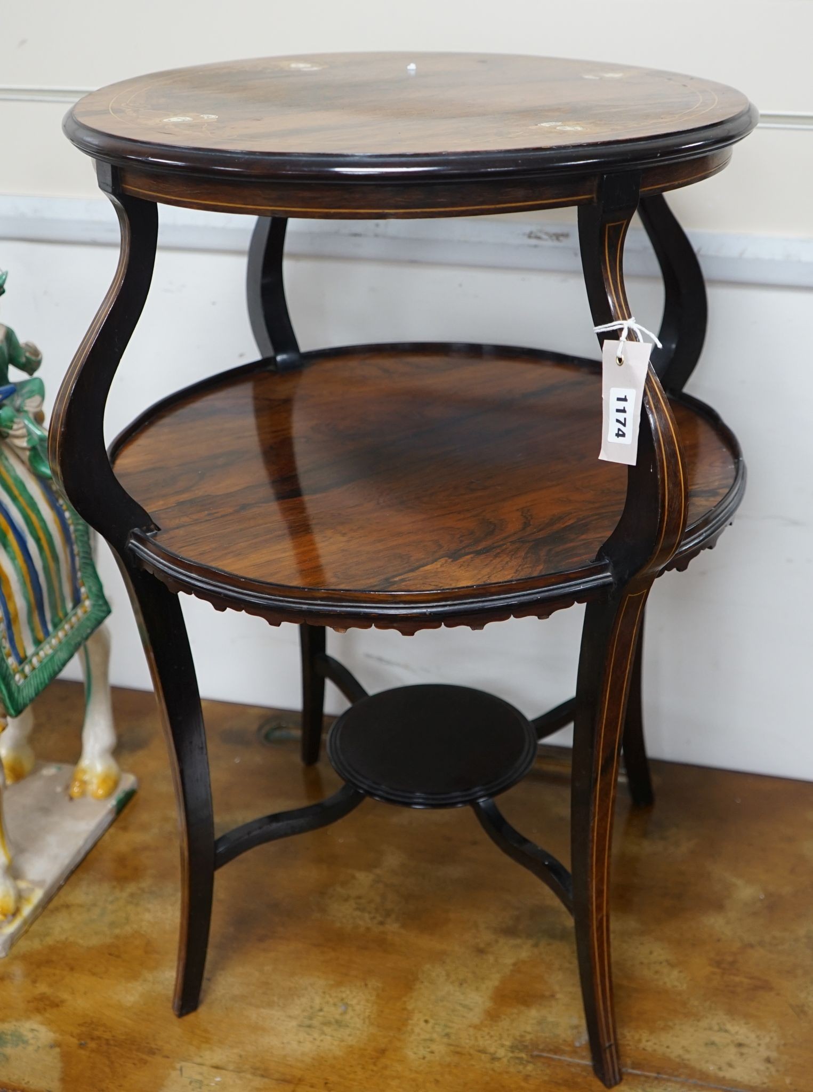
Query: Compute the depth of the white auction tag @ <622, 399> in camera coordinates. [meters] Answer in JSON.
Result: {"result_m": 1.18}
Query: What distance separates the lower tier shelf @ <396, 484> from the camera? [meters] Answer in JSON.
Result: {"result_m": 1.37}
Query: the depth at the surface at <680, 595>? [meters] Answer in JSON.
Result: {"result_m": 1.77}
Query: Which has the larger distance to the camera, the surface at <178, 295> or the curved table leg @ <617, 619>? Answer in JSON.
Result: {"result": "surface at <178, 295>"}
